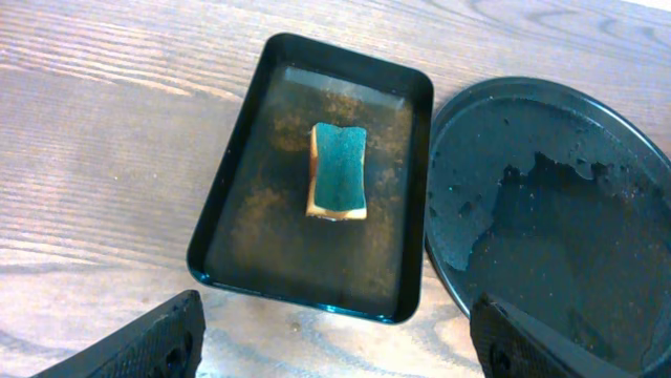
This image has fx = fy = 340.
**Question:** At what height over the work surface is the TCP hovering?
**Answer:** To bring its tips level with the work surface, the hand must descend 8.3 inches.

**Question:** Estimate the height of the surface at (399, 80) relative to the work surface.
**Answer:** Measured up from the work surface, the surface at (399, 80) is at 0.9 inches.

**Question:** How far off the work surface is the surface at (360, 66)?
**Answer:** Measured up from the work surface, the surface at (360, 66) is at 1.0 inches.

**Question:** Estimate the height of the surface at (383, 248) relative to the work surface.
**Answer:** The surface at (383, 248) is 0.0 inches above the work surface.

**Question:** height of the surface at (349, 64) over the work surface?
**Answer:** The surface at (349, 64) is 1.0 inches above the work surface.

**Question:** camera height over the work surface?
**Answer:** The camera is 12.2 inches above the work surface.

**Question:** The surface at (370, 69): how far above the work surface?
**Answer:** Measured up from the work surface, the surface at (370, 69) is at 1.1 inches.

